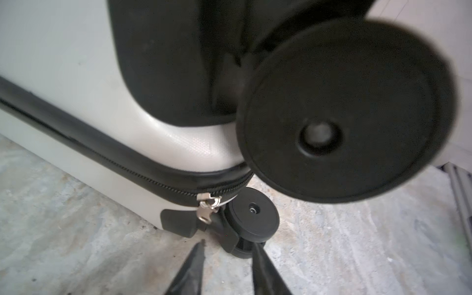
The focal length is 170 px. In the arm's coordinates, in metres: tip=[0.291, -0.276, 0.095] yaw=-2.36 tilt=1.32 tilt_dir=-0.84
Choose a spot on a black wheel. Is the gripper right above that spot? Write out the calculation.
Black wheel: at (251, 213)
Spot straight below the gripper: (206, 292)
Gap right in the picture ≈ 0.032 m
Gap up in the picture ≈ 0.047 m
Picture right, in the arm's axes = (cos(yaw), sin(yaw)) = (cos(-2.36), sin(-2.36)) = (-0.710, -0.704)
Picture up, in the arm's axes = (-sin(yaw), cos(yaw)) = (0.704, -0.710)
Move = gap right × picture right + gap up × picture up = 0.032 × (-0.710, -0.704) + 0.047 × (0.704, -0.710) = (0.010, -0.056) m
New position = tip + move = (0.291, -0.276) + (0.010, -0.056) = (0.301, -0.332) m
Distance to move = √(0.010² + (-0.056)²) = 0.057 m
Lined up (within 0.02 m)? 0.057 ≥ 0.02, so no
